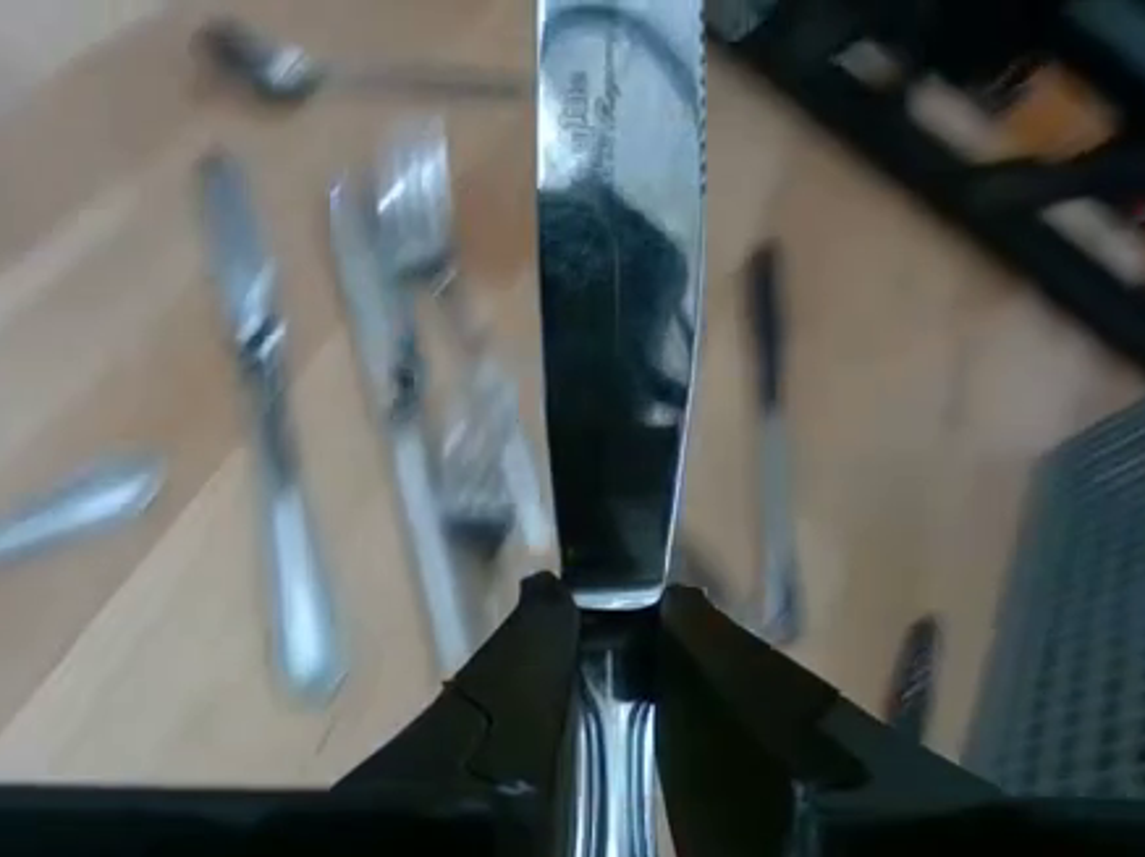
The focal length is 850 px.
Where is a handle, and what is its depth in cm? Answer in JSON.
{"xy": [307, 651], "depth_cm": 25.4}
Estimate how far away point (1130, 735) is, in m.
0.302
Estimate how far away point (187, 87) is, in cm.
34.3
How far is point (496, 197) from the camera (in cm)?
39.0
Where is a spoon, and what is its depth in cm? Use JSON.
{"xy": [250, 56], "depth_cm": 36.6}
